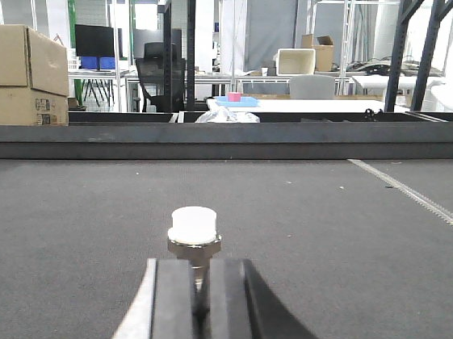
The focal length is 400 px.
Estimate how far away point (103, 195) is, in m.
0.689
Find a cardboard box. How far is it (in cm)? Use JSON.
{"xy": [6, 70], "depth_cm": 86.3}
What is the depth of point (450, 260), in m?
0.486
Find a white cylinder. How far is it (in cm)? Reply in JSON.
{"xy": [193, 228], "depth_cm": 34.6}
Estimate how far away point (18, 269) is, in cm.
45.6
